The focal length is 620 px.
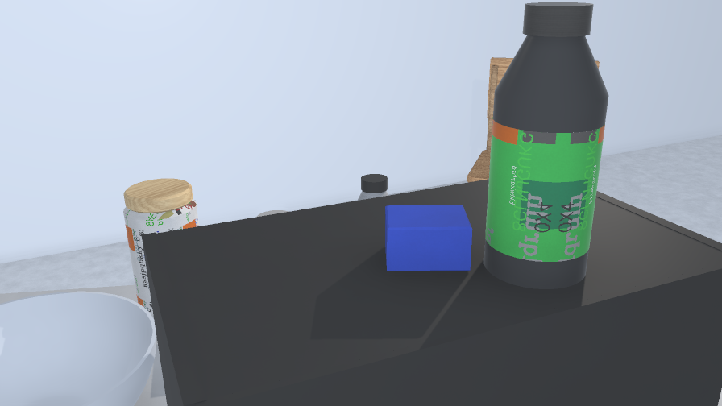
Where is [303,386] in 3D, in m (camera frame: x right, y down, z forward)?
(-0.022, 0.071, 0.241)

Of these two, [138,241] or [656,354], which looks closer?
[656,354]

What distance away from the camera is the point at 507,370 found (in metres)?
0.284

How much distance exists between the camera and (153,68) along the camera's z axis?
276.1cm

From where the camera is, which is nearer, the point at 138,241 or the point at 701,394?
the point at 701,394

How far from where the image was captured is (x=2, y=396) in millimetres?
533

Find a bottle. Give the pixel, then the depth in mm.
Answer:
(545, 151), 281 mm

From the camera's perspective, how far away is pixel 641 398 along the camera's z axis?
333 millimetres

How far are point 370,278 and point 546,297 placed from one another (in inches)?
3.43

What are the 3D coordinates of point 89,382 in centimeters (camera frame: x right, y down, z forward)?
(-24.2, 16.0, 55.3)

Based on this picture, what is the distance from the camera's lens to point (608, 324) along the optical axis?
0.302 meters

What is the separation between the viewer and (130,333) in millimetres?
555

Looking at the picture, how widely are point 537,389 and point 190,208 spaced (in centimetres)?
41.7

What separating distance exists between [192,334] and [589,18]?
8.83 inches

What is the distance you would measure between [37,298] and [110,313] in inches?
2.64

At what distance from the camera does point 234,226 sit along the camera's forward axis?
38.5 centimetres

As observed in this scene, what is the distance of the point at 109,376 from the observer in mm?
550

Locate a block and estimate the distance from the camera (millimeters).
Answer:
(427, 238), 318 millimeters

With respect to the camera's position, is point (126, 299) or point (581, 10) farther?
point (126, 299)
